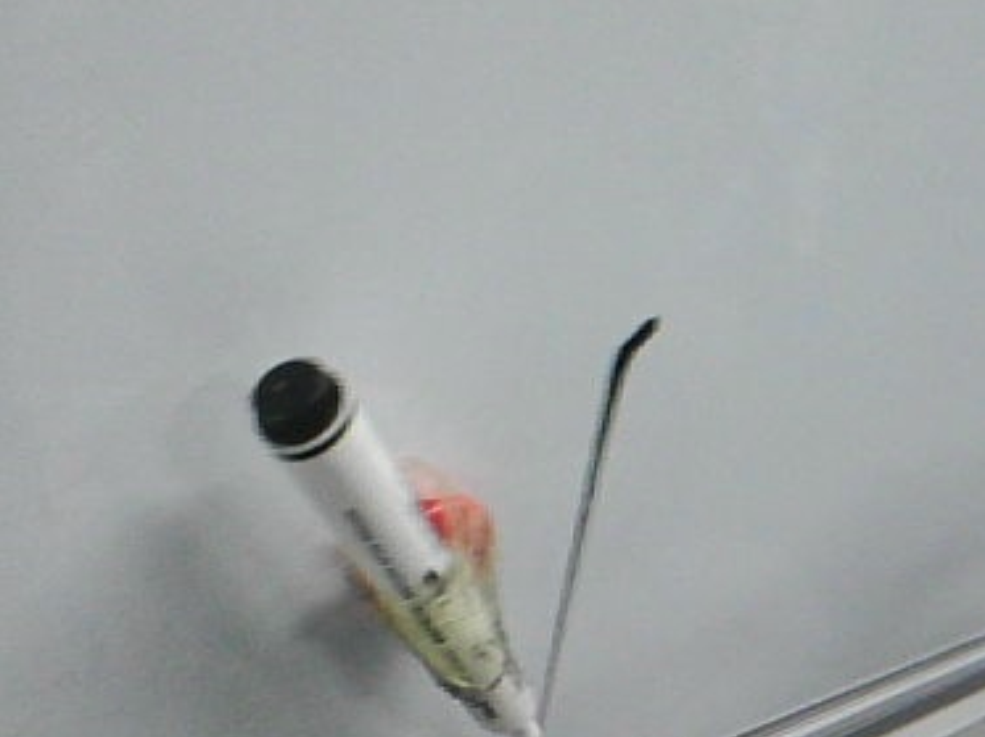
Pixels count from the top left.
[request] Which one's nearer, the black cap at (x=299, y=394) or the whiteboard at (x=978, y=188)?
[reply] Looks like the black cap.
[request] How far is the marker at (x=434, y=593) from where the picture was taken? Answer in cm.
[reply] It's about 23.9 centimetres away.
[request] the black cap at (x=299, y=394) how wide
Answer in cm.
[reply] 1.4 centimetres or so.
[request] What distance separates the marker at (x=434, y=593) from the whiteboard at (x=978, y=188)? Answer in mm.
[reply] Estimated: 184 millimetres.
